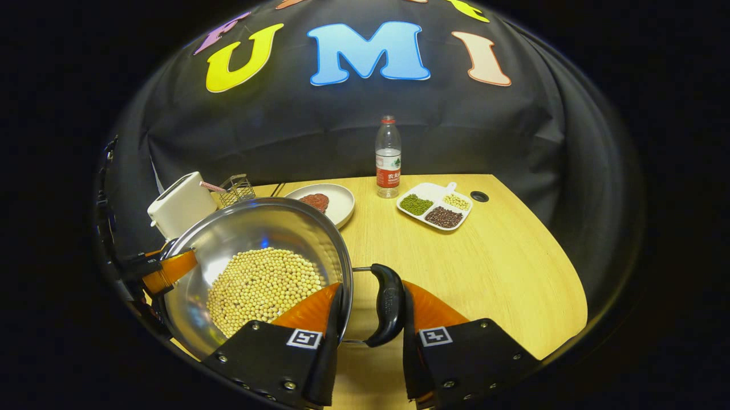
In camera coordinates, the point at (x=361, y=232) has a depth of 38.0 centimeters.
Between the point at (x=342, y=259) and the point at (x=260, y=257), the one lying at greater depth is the point at (x=260, y=257).
Seen from the camera, of the point at (x=299, y=138) and the point at (x=445, y=212) the further one is the point at (x=299, y=138).
Between the point at (x=336, y=131) and the point at (x=260, y=257), the distance is 44.6 centimeters.
The point at (x=336, y=131) is at a depth of 50.1 centimeters.
